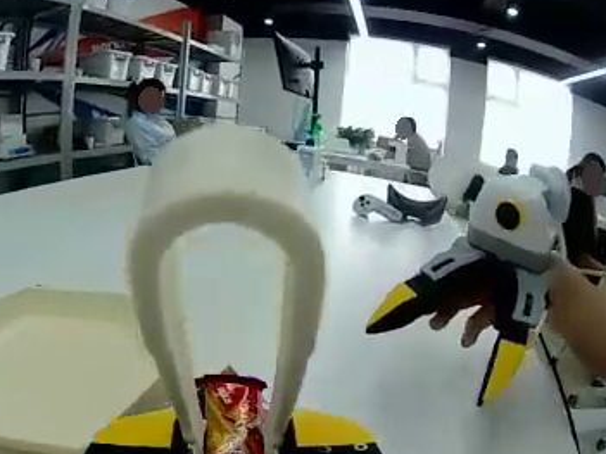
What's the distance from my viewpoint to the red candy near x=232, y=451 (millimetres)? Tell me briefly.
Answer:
It's roughly 118mm from the lens.
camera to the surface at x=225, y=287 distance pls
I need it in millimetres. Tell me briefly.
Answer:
It's 443mm away.
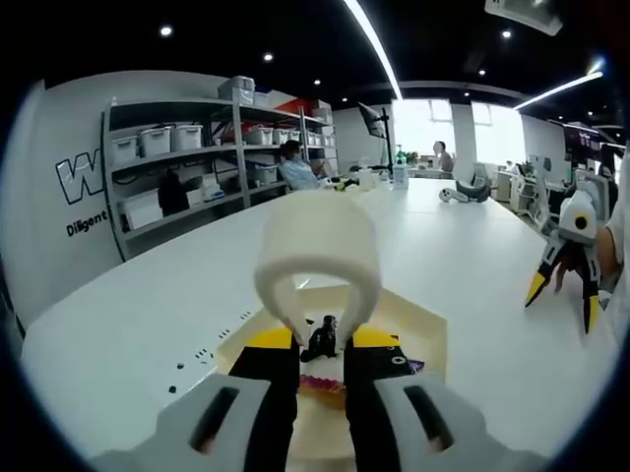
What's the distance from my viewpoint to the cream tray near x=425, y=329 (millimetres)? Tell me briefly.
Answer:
It's roughly 174mm from the lens.
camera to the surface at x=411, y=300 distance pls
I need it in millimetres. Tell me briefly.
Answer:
It's 252mm away.
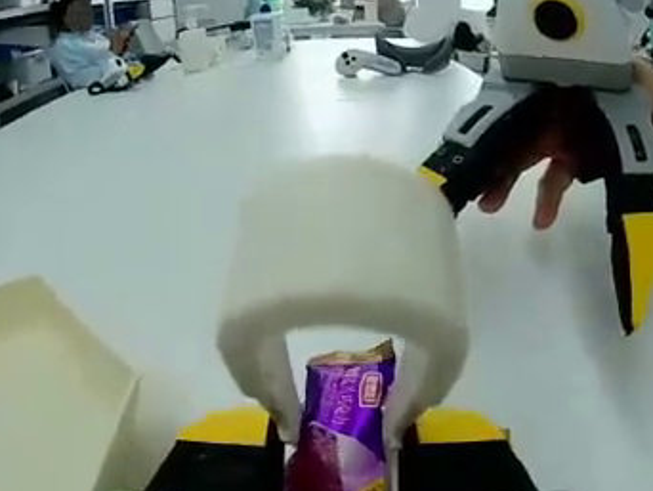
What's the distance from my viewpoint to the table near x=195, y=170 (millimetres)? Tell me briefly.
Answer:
It's roughly 382mm from the lens.
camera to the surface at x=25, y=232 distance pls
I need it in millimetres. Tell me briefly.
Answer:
It's 296mm away.
